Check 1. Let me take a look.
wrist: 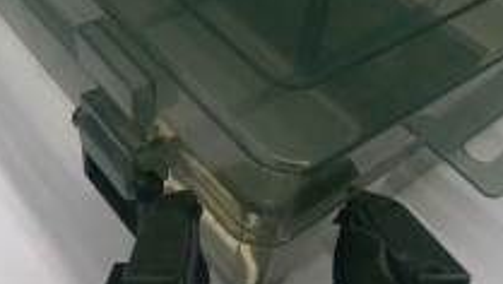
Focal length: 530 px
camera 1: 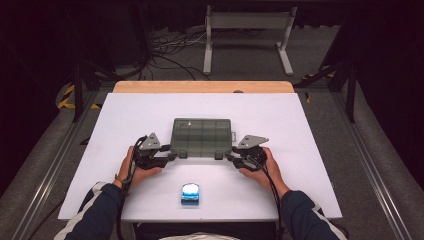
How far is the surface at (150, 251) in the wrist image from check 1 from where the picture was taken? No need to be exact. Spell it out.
Seven centimetres.

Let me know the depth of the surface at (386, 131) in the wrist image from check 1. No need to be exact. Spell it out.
Eight centimetres.

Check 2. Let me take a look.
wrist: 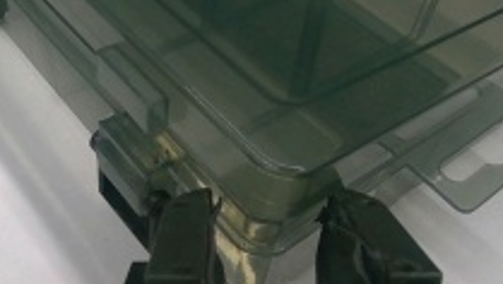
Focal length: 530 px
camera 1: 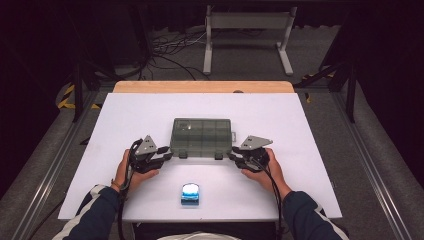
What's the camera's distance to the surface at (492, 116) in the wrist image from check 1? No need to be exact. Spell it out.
Ten centimetres.

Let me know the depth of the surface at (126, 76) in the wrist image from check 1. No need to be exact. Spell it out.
Eight centimetres.

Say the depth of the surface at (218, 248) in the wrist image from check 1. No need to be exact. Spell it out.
Nine centimetres.

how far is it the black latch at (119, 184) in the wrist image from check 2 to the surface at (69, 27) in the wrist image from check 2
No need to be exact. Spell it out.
Four centimetres.

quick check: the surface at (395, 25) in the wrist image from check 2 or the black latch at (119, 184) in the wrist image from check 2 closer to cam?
The black latch at (119, 184) in the wrist image from check 2.

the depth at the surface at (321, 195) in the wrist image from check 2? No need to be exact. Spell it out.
Nine centimetres.

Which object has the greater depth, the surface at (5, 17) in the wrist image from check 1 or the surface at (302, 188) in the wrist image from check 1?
The surface at (5, 17) in the wrist image from check 1.

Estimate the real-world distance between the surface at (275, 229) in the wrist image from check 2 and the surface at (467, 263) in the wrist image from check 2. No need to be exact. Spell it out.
Eight centimetres.

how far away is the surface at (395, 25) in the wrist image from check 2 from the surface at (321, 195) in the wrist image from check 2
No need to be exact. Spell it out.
Thirteen centimetres.

